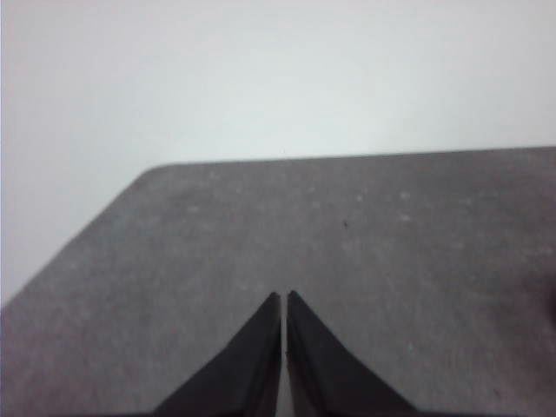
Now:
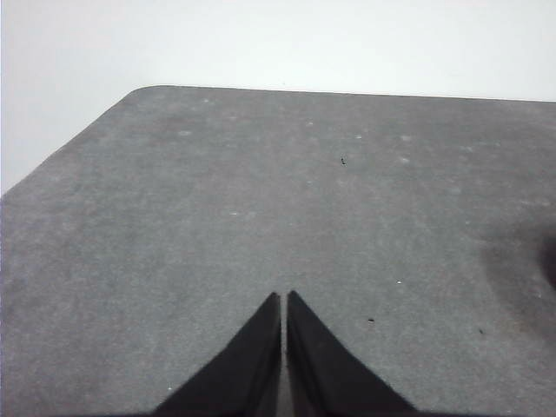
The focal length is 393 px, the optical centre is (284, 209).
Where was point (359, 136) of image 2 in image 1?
[359, 198]
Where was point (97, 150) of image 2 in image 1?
[112, 234]
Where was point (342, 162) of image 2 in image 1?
[345, 225]
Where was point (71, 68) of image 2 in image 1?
[86, 156]
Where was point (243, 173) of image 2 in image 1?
[250, 244]
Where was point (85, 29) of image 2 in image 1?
[98, 120]
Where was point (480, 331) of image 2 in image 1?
[496, 393]
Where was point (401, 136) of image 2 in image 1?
[401, 194]
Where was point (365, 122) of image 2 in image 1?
[364, 183]
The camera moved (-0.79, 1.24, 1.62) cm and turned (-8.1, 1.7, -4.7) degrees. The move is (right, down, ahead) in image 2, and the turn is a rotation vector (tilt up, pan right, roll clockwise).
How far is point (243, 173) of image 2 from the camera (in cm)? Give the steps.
Match in image 1: (250, 244)
Lens distortion: small
With the camera's turn undone = (250, 244) rotated by (8.1, -1.7, 4.7) degrees = (238, 185)
Shift in y = 185 − 173 = 12 px
Pixels from centre = 185 − 209 = -24 px
Depth = (focal length × move down − pixels from centre × move ahead) / shift = (393 × 1.24 − (-24) × 1.62) / 12 = (487.32 − (-38.88)) / 12 = 526.2 / 12 = 43.9 cm
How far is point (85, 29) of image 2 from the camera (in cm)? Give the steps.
Match in image 1: (98, 120)
Lens distortion: small
With the camera's turn undone = (98, 120) rotated by (8.1, -1.7, 4.7) degrees = (85, 41)
Shift in y = 41 − 29 = 12 px
Pixels from centre = 41 − 209 = -168 px
Depth = (focal length × move down − pixels from centre × move ahead) / shift = (393 × 1.24 − (-168) × 1.62) / 12 = (487.32 − (-272.16)) / 12 = 759.48 / 12 = 63.3 cm
